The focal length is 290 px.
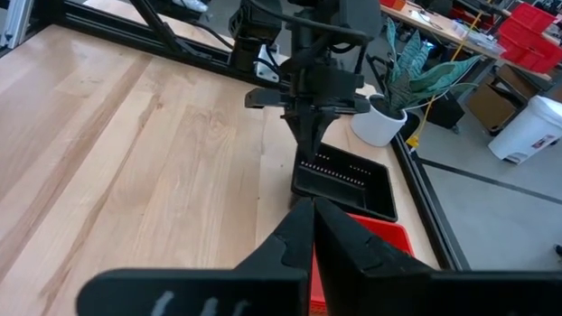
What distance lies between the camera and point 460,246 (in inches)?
69.91

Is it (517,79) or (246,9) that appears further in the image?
(517,79)

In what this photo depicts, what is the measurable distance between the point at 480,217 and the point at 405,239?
2125 millimetres

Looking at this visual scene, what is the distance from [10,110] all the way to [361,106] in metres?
0.48

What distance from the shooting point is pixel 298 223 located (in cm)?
8.0

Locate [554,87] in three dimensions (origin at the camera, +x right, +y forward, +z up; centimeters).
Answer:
(253.1, 267.9, 65.6)

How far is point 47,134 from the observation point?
1.248 ft

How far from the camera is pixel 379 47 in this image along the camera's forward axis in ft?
11.72

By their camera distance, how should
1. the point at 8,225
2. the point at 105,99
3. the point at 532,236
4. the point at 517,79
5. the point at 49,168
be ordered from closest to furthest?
the point at 8,225 < the point at 49,168 < the point at 105,99 < the point at 532,236 < the point at 517,79

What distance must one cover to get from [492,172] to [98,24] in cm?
302.1

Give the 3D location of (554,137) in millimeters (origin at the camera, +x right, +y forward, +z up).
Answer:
(2389, 2525, 177)

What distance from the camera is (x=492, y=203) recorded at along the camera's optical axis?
223.2 cm

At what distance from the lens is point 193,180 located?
16.09 inches

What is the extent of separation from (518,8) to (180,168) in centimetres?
295.4

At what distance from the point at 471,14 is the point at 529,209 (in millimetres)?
2095

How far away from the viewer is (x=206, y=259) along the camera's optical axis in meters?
0.34

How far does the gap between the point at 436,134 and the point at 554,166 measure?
159.1 centimetres

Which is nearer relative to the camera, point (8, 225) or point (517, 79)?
point (8, 225)

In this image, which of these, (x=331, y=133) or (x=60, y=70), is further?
(x=331, y=133)

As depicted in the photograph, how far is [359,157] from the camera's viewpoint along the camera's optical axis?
472mm

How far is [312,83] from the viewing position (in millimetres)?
373

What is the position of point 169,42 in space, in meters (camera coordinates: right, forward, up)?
(-0.218, 0.571, 0.225)

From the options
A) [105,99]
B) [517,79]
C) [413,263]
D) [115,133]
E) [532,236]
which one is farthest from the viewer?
[517,79]
